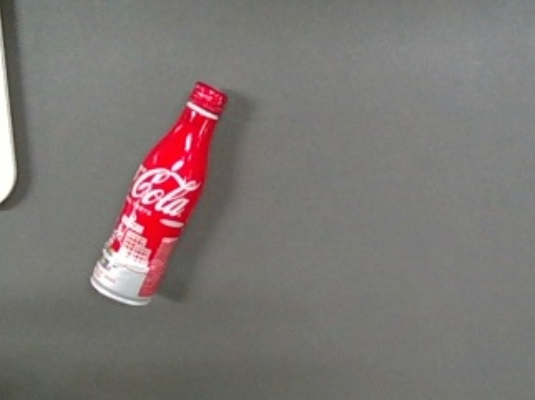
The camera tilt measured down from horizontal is 81°.
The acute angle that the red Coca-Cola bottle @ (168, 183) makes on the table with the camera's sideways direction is 64°.
